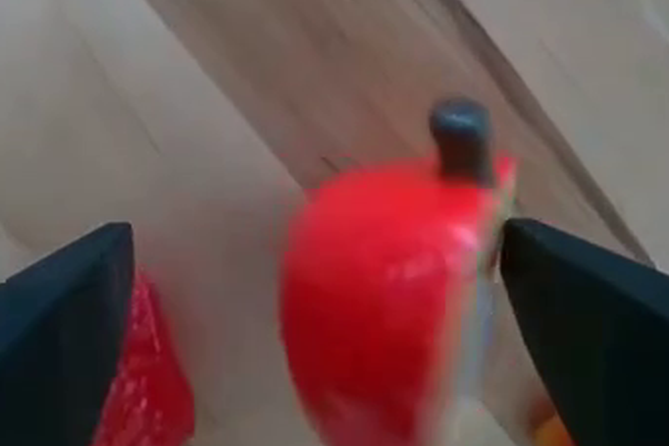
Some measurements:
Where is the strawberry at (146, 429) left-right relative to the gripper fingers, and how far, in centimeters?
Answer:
left 3.2
